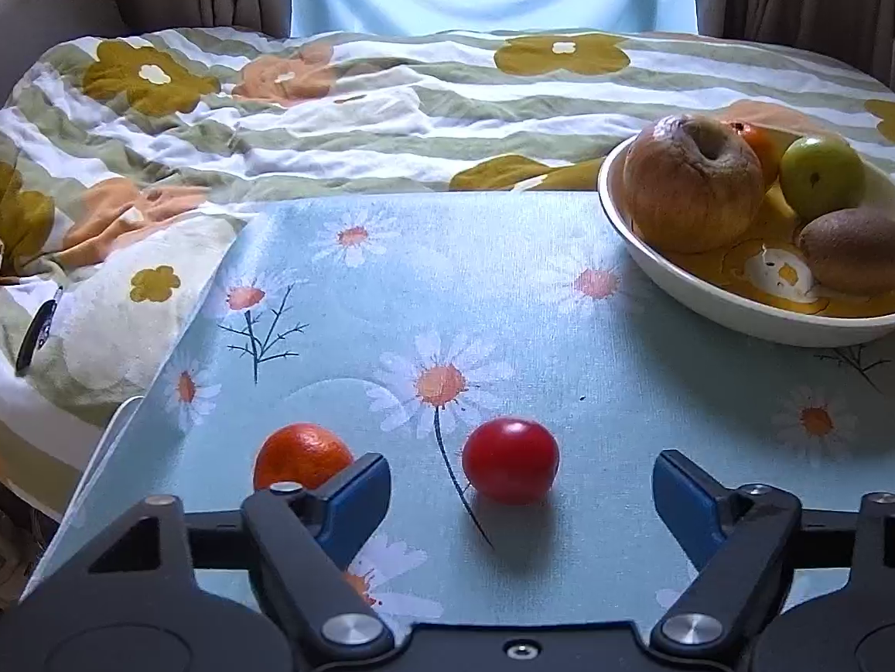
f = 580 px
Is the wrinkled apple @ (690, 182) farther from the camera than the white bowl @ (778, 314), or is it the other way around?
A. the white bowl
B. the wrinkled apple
B.
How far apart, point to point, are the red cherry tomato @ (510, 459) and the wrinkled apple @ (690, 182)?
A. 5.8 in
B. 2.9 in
A.
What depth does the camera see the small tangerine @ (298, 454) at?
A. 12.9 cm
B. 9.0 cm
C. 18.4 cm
C.
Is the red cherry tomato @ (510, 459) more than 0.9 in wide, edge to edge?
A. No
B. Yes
B.
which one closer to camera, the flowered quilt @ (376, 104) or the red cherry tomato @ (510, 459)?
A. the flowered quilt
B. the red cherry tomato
B.
